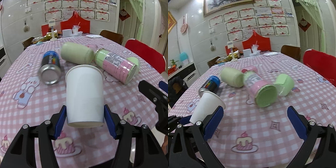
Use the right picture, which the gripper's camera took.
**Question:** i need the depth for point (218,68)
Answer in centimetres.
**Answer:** Roughly 71.0 centimetres

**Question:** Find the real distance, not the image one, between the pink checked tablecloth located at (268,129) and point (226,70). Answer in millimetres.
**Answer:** Roughly 276 millimetres

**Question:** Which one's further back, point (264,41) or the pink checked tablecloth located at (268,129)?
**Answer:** Point (264,41)

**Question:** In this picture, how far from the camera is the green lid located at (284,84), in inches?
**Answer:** Roughly 8.1 inches

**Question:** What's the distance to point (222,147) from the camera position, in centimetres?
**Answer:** Roughly 12.3 centimetres

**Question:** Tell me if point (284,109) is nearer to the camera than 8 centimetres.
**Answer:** No

